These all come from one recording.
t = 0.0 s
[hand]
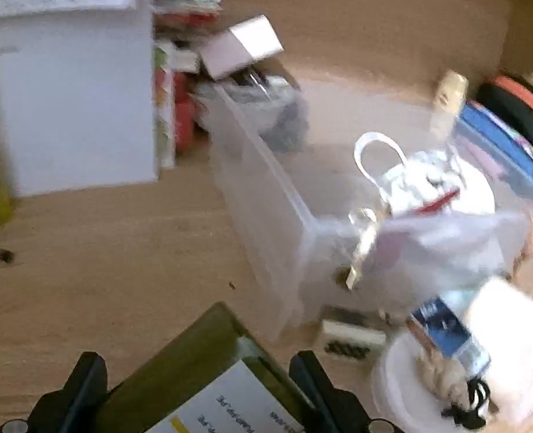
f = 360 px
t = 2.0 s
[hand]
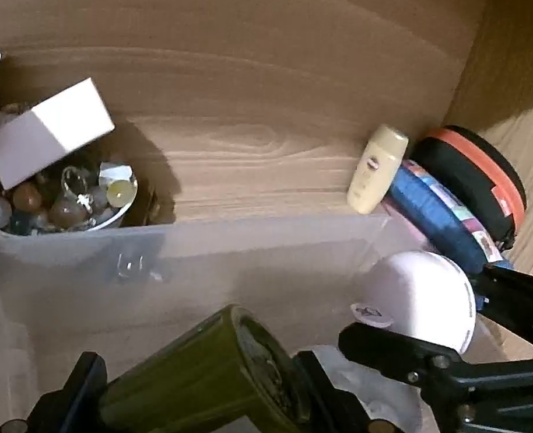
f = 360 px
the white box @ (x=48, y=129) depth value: 16.1 centimetres
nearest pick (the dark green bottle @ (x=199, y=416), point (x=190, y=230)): the dark green bottle @ (x=199, y=416)
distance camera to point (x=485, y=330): 18.2 centimetres
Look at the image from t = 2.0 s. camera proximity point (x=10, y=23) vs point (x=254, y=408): point (x=254, y=408)
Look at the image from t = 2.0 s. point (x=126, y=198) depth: 20.4 centimetres
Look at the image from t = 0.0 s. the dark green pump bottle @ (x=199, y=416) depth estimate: 6.9 centimetres
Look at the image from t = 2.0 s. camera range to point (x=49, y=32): 18.4 centimetres
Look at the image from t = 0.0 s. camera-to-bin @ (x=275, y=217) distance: 16.5 centimetres
